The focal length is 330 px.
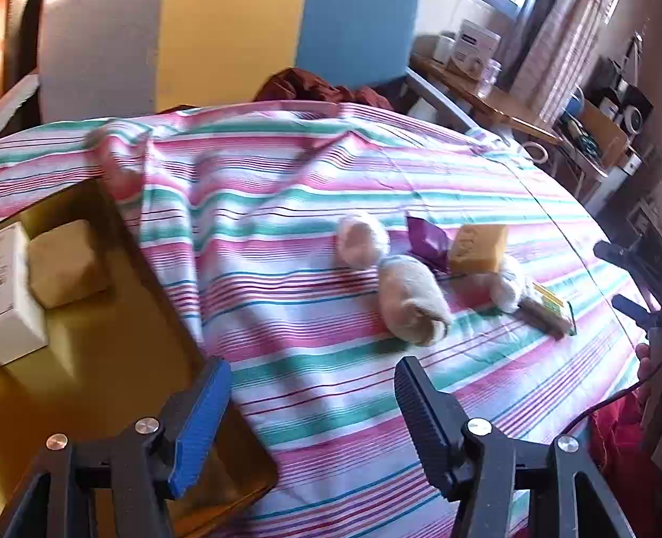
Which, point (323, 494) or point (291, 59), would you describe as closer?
point (323, 494)

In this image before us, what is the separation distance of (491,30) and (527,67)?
240mm

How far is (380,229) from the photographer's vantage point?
288 mm

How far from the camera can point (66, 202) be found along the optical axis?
0.20m

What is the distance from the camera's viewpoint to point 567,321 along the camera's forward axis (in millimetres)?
311

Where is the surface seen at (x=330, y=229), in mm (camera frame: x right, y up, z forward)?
(-1, 38, 317)

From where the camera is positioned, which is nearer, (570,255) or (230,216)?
(230,216)

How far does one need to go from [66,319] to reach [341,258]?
237 millimetres

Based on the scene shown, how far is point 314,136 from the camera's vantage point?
1.259 ft

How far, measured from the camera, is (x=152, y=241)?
9.64 inches

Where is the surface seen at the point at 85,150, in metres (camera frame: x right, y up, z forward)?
(-0.305, 0.151, 0.304)

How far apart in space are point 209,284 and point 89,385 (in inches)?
4.77

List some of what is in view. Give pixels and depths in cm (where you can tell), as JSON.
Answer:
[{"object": "gold tray", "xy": [145, 327], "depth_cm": 20.4}, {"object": "white box", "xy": [3, 295]}]

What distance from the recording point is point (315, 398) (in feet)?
0.66

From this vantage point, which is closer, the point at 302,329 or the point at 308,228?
the point at 302,329

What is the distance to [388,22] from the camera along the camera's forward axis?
0.75m

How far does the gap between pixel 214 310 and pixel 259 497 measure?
14.0cm

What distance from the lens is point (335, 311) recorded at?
0.848 feet
